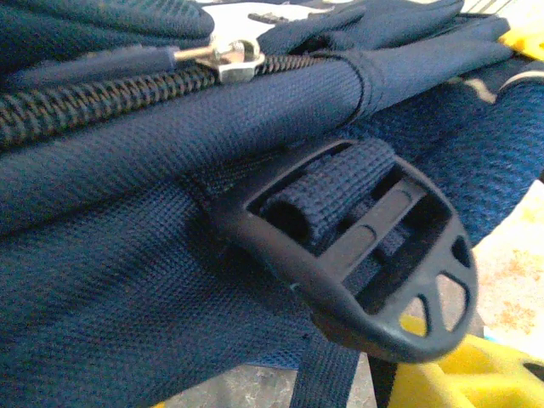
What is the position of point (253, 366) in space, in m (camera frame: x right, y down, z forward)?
(-0.009, 0.105, 0.215)

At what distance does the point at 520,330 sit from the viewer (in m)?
0.574

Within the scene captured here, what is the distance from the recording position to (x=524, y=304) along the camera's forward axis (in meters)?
0.570

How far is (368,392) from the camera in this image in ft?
0.894

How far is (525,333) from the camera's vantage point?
1.870 ft

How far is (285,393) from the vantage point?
0.220 meters

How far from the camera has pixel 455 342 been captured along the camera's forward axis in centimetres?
6.4

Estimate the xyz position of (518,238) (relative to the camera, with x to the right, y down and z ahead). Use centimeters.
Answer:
(43.5, 5.8, 57.5)

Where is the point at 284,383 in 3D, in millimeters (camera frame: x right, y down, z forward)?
(11, 120, 223)

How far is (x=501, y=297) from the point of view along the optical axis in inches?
23.37

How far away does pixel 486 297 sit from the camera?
0.608 m

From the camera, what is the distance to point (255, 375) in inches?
8.38
